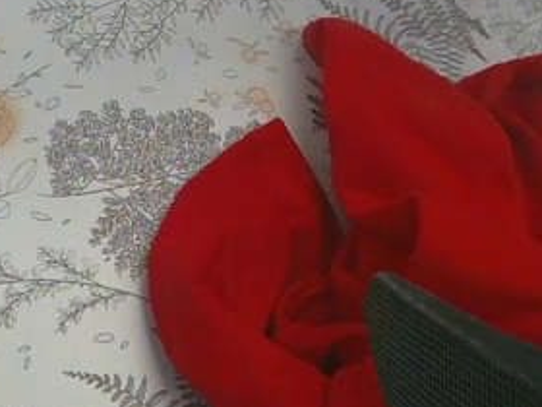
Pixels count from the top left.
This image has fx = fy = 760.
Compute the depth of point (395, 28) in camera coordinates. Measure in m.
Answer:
0.460 m
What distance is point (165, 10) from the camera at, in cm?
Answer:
39.2 cm
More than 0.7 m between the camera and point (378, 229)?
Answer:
no
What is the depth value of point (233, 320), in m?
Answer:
0.299 m
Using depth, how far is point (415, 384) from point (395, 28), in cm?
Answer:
36.1 cm
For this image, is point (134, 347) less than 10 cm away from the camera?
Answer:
no
